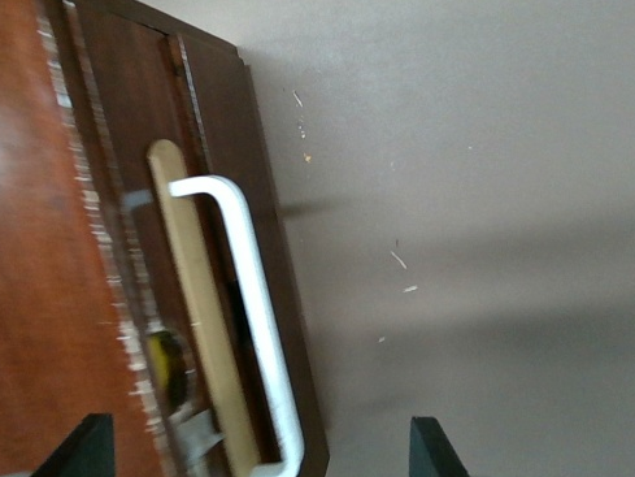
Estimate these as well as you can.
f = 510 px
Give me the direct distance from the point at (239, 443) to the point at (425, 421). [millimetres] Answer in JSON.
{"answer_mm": 135}
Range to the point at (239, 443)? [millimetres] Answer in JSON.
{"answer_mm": 248}
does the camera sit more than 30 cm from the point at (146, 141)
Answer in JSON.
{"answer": false}
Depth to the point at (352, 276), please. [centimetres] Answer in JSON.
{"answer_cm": 39.1}
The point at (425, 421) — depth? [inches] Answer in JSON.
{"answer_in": 5.7}
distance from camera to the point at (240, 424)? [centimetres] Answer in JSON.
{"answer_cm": 25.2}
